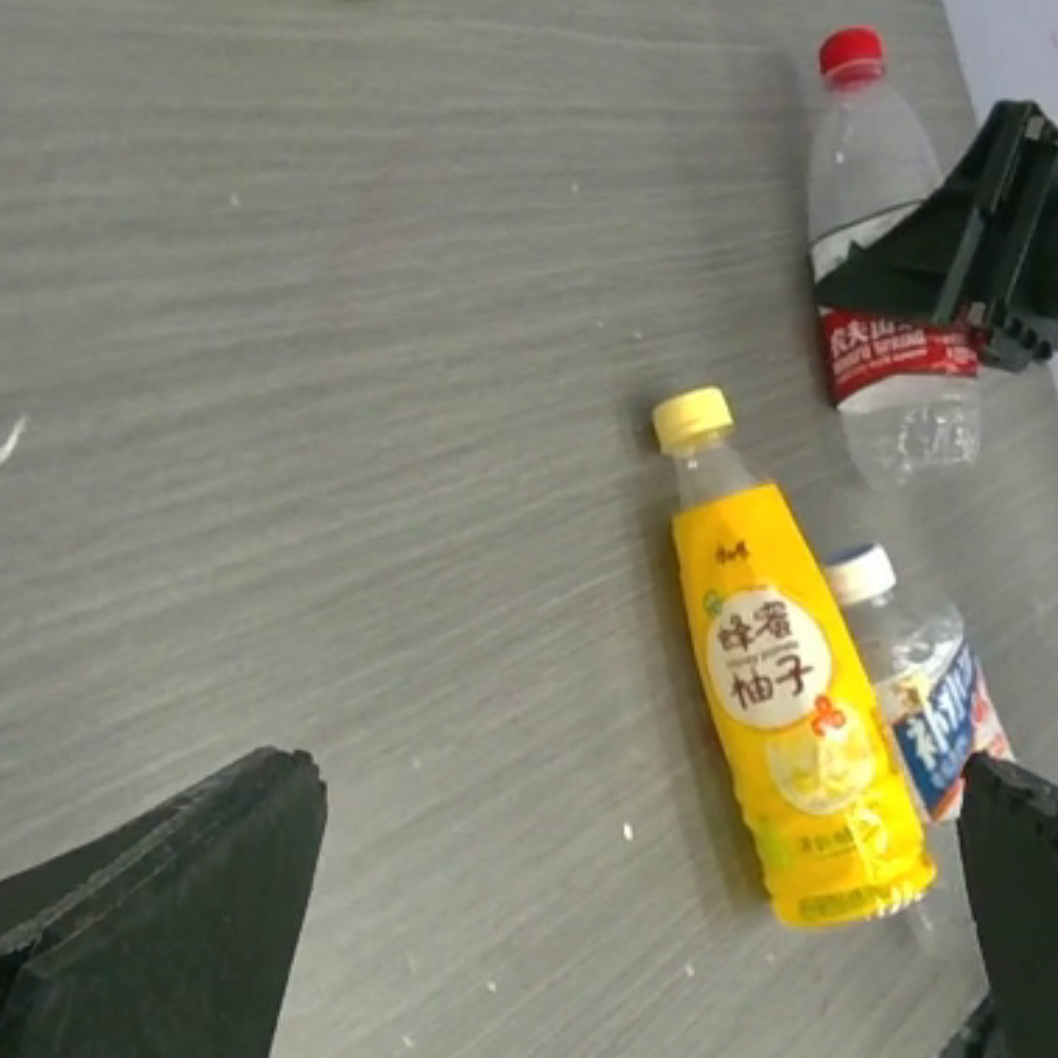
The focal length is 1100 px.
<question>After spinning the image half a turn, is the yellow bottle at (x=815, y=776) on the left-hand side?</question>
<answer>Yes</answer>
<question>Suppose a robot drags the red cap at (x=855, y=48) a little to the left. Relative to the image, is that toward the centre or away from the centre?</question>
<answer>Toward the centre</answer>
